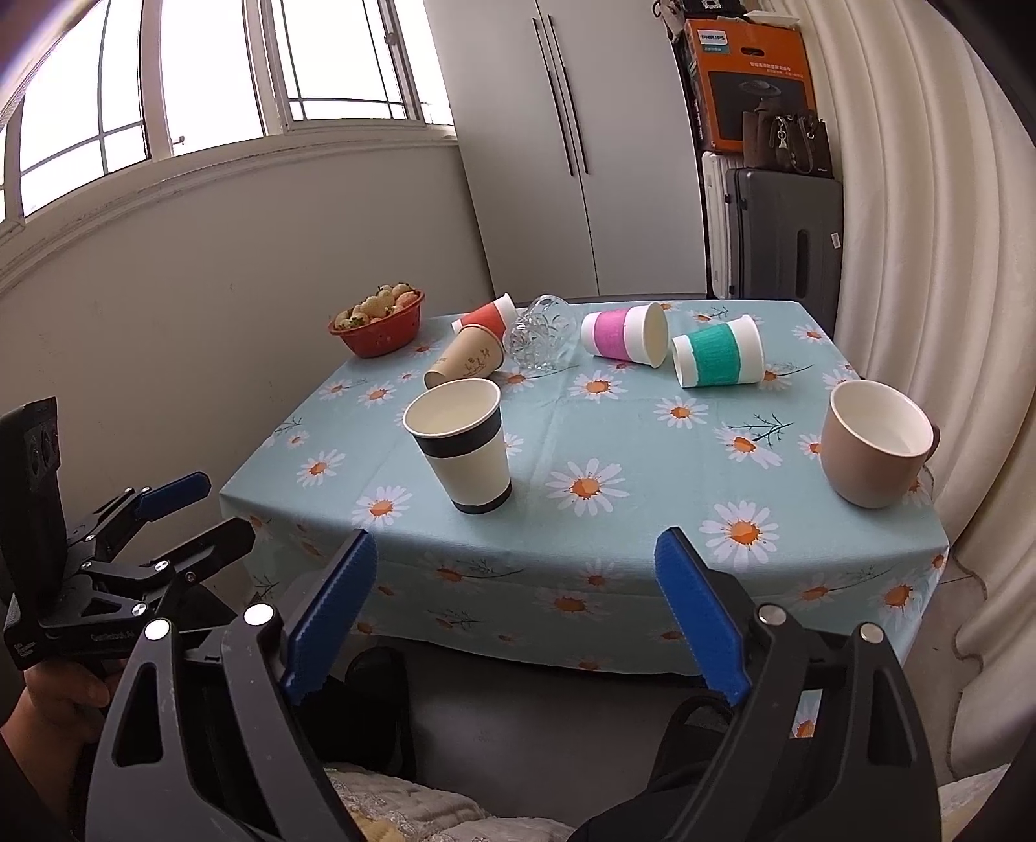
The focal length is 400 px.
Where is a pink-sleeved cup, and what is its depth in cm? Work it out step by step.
Position in the image: (623, 335)
Opposite edges: (619, 308), (628, 362)
Apparent size = sqrt((628 - 619)^2 + (362 - 308)^2) = 55 px
Physical size ≈ 6.4 cm
Depth = focal length * physical size / apparent size = 400 * 6.4 / 55 = 46.5 cm
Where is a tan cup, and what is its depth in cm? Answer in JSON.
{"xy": [467, 361], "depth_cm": 45.6}
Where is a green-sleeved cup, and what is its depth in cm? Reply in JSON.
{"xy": [718, 353], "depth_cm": 35.6}
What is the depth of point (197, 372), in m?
0.606
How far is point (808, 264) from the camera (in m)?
0.905
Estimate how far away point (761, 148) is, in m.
0.808
